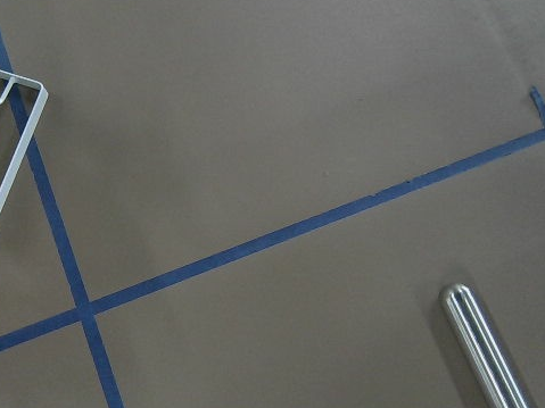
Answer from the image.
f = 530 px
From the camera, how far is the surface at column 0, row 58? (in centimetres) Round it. 41
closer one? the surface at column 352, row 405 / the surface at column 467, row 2 surface at column 352, row 405
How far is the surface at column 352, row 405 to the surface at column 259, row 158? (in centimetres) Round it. 19
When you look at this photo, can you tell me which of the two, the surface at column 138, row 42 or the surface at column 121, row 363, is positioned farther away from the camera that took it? surface at column 138, row 42
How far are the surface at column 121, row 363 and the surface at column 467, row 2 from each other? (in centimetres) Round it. 41
